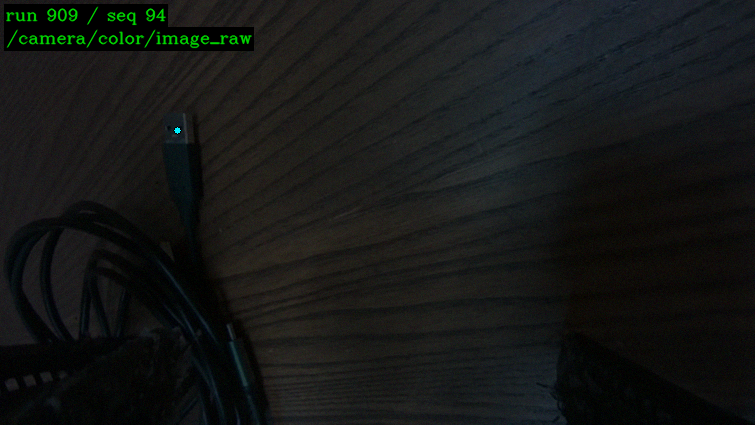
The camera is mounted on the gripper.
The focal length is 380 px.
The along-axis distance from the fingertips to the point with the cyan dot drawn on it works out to 3.5 inches.
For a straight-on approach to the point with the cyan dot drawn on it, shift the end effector 3.3 inches to the left and 1.4 inches up.
